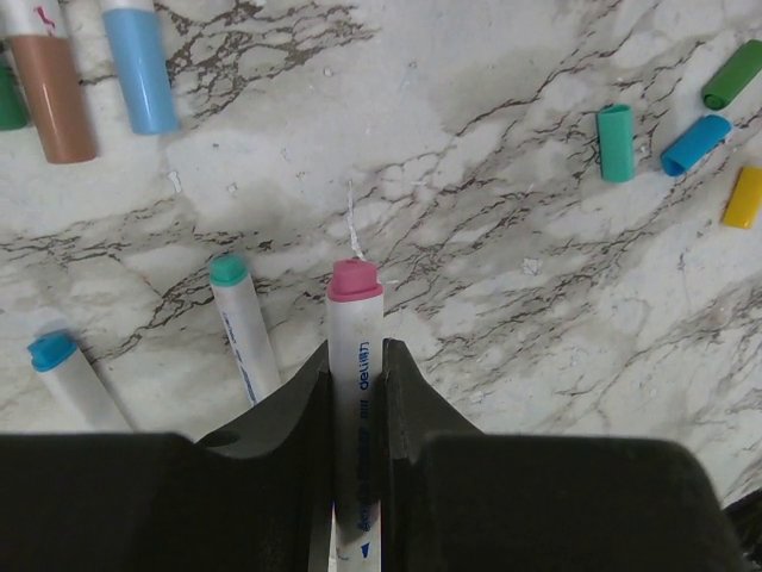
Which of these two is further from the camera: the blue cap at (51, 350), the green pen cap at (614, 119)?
Depth comparison of the blue cap at (51, 350) and the green pen cap at (614, 119): the farther is the green pen cap.
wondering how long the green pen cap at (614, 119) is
Taking its longest dimension, the green pen cap at (614, 119) measures about 3.1 centimeters.
